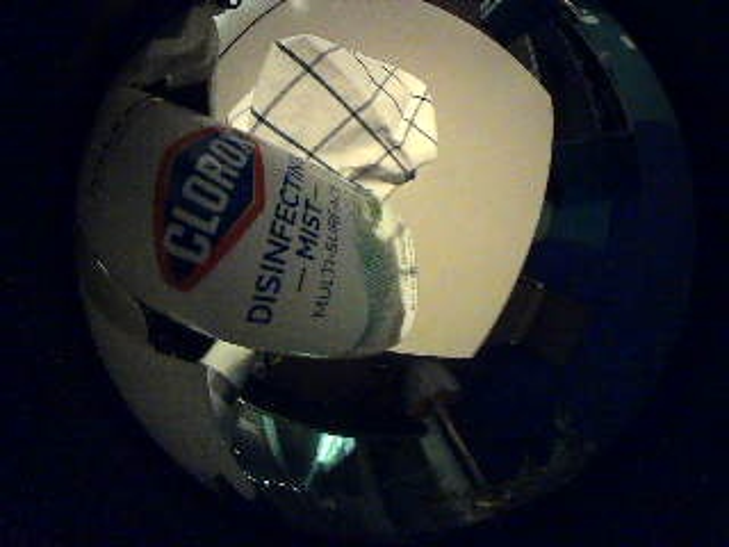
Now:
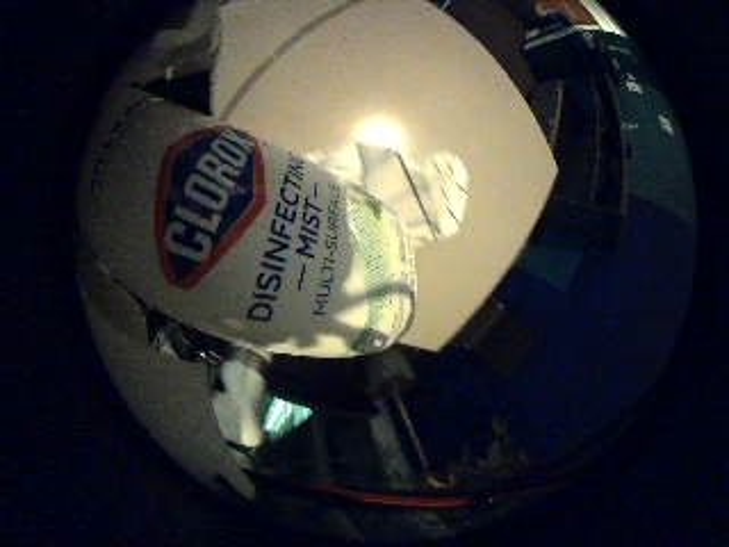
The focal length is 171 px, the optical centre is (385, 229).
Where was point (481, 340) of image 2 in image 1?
[526, 330]
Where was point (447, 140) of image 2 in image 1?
[396, 69]
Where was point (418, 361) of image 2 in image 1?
[458, 368]
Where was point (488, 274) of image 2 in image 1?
[515, 233]
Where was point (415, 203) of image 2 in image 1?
[321, 90]
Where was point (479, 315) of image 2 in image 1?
[518, 302]
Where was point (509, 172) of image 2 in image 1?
[493, 96]
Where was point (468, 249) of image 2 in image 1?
[474, 198]
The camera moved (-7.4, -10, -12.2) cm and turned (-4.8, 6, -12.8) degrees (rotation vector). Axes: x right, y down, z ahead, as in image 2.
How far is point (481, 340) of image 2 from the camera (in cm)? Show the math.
Same point in image 1: (526, 330)
Lens distortion: too large to triangulate
Estimated depth ≈ 112.8 cm
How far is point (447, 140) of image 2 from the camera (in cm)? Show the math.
Same point in image 1: (396, 69)
Lens distortion: too large to triangulate
Estimated depth ≈ 33.4 cm
